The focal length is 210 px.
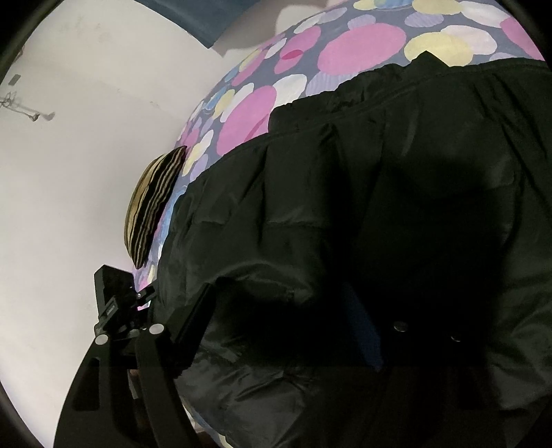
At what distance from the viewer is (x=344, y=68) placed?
21.5 cm

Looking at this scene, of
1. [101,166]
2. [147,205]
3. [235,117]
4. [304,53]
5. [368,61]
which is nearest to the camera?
[368,61]

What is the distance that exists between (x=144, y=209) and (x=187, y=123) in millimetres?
564

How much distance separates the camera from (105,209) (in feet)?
2.395

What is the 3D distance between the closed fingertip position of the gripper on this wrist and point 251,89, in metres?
0.437

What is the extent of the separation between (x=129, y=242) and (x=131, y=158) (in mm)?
518

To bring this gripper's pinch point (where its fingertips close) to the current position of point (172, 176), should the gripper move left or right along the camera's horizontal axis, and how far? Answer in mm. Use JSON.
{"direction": "left", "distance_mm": 318}

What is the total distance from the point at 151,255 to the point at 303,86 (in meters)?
0.570

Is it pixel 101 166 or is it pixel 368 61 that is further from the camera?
pixel 101 166

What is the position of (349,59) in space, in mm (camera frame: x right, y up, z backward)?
(100, 243, -213)

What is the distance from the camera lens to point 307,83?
256mm

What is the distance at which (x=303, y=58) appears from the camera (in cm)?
28.9

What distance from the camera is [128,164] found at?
0.805 metres

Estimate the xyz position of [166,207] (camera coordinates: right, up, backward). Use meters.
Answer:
(-0.321, 0.069, -0.548)

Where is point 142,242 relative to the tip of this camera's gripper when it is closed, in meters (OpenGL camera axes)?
(-0.421, 0.005, -0.429)

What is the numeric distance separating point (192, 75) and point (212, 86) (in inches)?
4.30

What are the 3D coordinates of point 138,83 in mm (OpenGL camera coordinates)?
(-695, 735, -687)

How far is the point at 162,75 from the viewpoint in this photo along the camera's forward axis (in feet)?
2.183

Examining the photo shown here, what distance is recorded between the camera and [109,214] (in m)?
0.744

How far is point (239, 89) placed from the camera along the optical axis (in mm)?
440

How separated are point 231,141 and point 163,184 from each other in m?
0.333

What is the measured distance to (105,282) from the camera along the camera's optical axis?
0.794 ft

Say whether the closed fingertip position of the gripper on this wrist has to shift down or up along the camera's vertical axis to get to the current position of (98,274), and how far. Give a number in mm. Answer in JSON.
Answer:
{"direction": "down", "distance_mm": 32}

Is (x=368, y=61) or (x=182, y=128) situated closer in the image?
(x=368, y=61)

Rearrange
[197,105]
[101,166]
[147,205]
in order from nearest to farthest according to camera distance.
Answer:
[147,205] → [101,166] → [197,105]

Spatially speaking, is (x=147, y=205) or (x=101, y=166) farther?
(x=101, y=166)

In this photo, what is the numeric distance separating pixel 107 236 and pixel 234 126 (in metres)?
0.817
